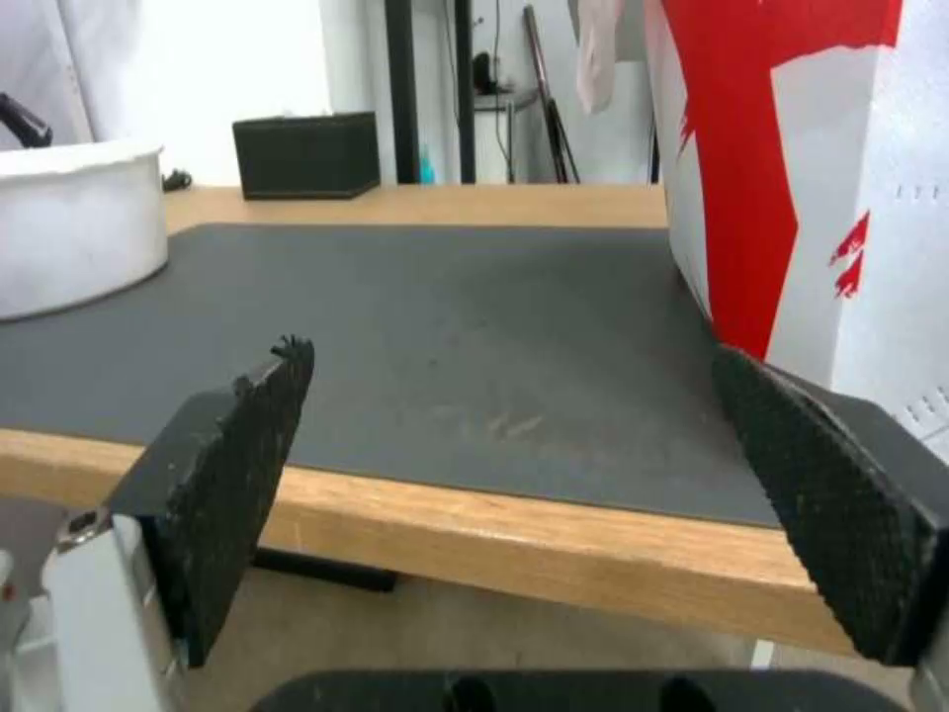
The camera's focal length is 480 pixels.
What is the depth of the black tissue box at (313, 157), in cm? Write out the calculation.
Physical size ≈ 22.7 cm
Edge pixels: (238, 162), (377, 153)
Size in pixels = sqrt((377 - 238)^2 + (162 - 153)^2) = 139 px
Distance from the camera = focal length * physical size / size in pixels = 480 * 22.7 / 139 = 78.4 cm
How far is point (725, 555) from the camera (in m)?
0.20
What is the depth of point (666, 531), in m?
0.21
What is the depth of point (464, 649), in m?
1.10
